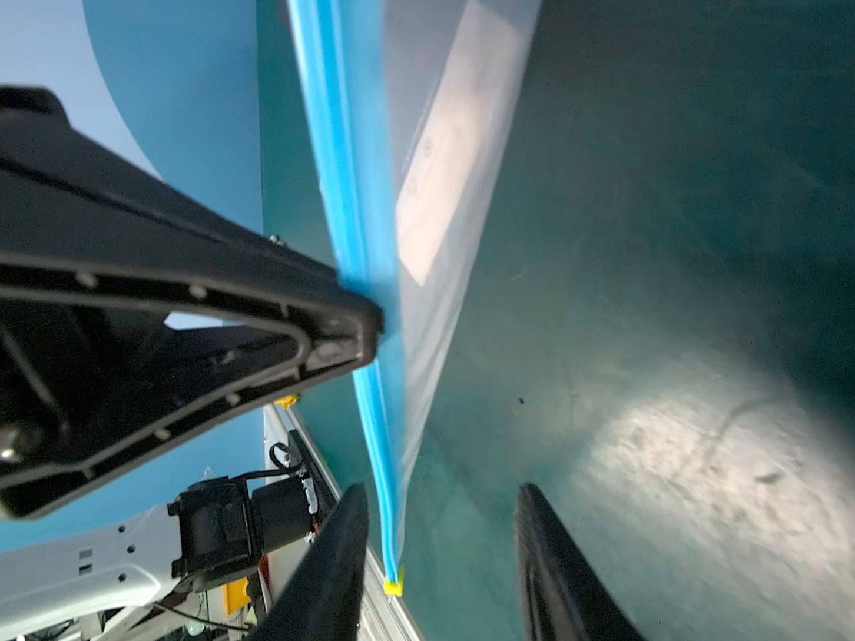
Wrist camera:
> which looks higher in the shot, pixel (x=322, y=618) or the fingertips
the fingertips
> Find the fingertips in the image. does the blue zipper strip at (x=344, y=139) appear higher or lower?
higher
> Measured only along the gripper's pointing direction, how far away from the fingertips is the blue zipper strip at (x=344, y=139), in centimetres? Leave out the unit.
0.7
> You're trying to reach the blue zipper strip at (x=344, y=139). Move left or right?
left
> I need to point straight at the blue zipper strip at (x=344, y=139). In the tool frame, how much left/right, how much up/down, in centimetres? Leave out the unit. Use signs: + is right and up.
[-1.5, 7.9]
